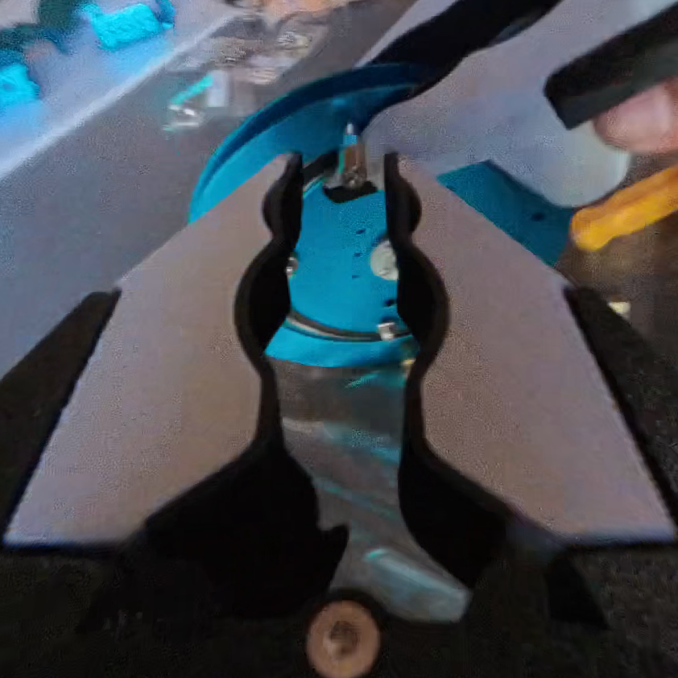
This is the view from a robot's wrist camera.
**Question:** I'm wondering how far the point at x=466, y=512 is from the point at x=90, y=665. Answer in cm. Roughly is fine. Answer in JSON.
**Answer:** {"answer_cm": 4}

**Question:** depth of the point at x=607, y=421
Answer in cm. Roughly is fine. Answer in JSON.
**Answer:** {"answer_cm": 8}

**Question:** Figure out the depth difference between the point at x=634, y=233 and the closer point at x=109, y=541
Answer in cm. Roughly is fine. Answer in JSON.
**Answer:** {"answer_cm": 18}

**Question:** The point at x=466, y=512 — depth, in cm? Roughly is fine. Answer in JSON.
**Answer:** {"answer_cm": 7}

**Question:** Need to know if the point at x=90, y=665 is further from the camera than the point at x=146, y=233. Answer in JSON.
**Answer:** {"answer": false}

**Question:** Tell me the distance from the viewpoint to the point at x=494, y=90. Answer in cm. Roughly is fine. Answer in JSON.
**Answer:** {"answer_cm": 14}

